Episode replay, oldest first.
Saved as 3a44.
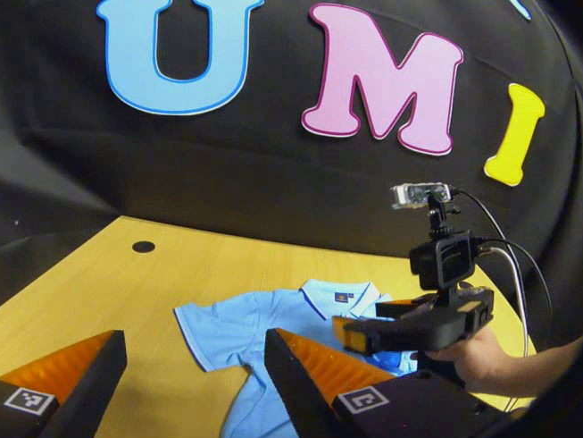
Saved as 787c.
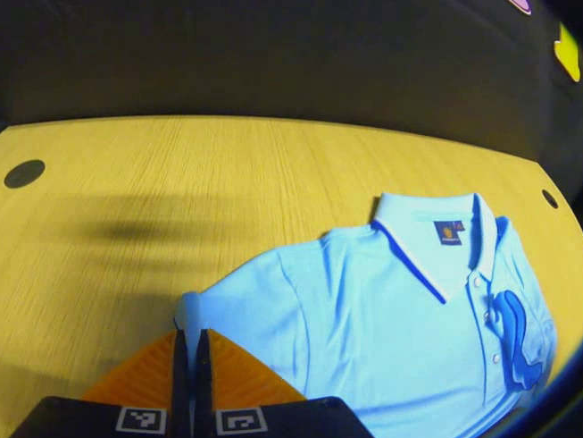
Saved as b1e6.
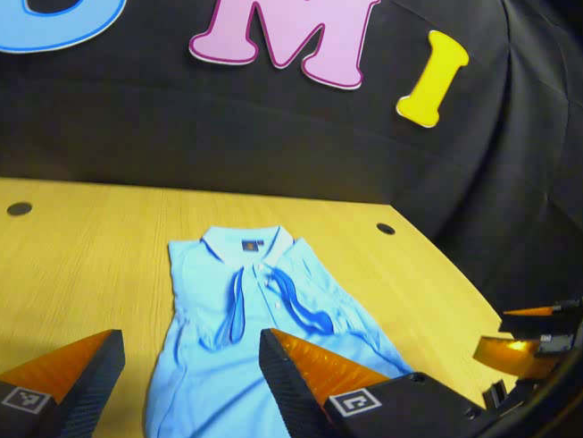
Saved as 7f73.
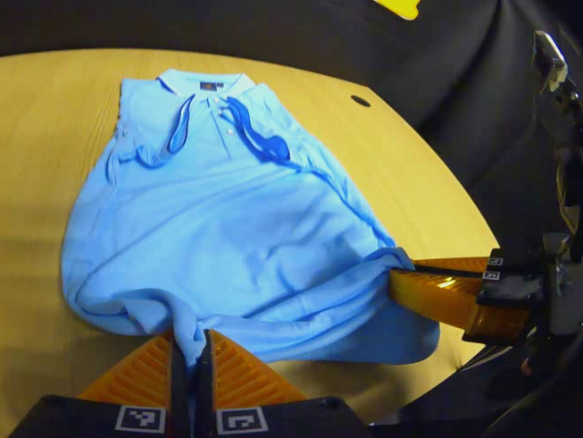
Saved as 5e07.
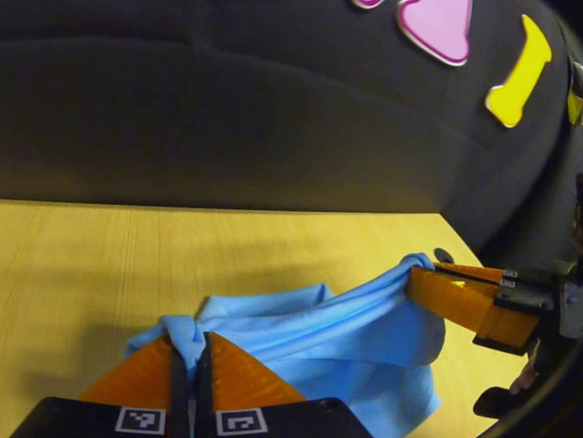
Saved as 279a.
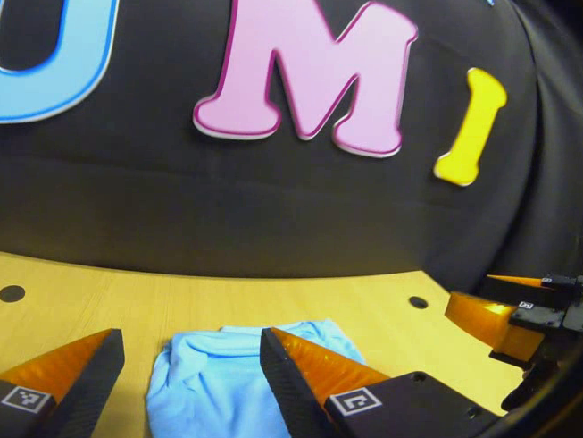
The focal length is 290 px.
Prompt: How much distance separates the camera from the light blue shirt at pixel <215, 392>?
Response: 29.1 cm

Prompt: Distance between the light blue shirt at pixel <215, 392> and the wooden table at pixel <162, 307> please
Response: 19.9 cm

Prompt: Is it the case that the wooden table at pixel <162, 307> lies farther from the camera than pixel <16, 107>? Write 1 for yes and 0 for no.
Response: 1

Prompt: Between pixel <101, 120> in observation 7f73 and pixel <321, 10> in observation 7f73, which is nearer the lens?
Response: pixel <101, 120> in observation 7f73

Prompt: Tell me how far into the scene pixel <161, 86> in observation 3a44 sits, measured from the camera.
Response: 46.3 cm

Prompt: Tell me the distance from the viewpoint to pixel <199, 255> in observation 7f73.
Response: 22.4 cm

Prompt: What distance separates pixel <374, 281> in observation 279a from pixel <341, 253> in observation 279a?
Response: 15.9 cm

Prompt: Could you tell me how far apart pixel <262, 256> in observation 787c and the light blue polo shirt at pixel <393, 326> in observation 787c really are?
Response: 10.7 cm

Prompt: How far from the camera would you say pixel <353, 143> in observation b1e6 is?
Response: 64.7 cm

